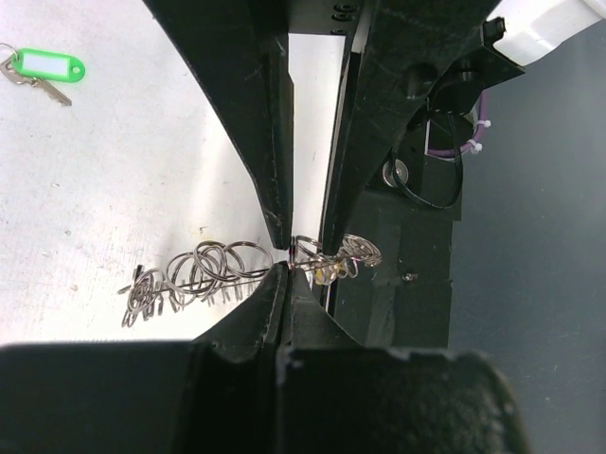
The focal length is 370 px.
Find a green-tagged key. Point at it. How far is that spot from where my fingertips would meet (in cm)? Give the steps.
Where the fingertips would meet: at (288, 274), depth ≈ 14.9 cm
Green-tagged key: at (30, 61), depth ≈ 28.6 cm
Forward = object depth - fingertip depth = 28.6 - 14.9 = 13.7 cm
Right of the fingertips ≈ -20.5 cm
Down from the fingertips ≈ -14.9 cm
Straight-line distance = √(forward² + right² + down²) = √(13.7² + (-20.5)² + (-14.9)²) = 28.8 cm
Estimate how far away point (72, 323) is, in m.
0.281
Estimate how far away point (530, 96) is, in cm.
46.6
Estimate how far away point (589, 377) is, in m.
0.451
